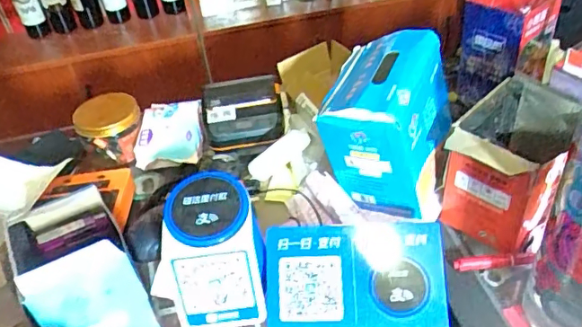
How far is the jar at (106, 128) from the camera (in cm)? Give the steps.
Opposite edges: (118, 91), (118, 164)
Real size across the view ≈ 9.8 cm
Size in the image = 164 - 91 = 73 px
Focal length ≈ 530 px
Distance = focal length × real size / size in the image = 530 × 9.8 / 73 = 71.2 cm
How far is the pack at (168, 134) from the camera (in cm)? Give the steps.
Opposite edges: (200, 100), (136, 167)
Real size across the view ≈ 12.4 cm
Size in the image = √((200 - 136)² + (167 - 100)²) = 93 px
Distance = focal length × real size / size in the image = 530 × 12.4 / 93 = 70.7 cm
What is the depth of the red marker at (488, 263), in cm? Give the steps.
Opposite edges: (453, 265), (534, 258)
Real size across the view ≈ 7.9 cm
Size in the image = √((534 - 453)² + (265 - 258)²) = 81 px
Distance = focal length × real size / size in the image = 530 × 7.9 / 81 = 51.7 cm
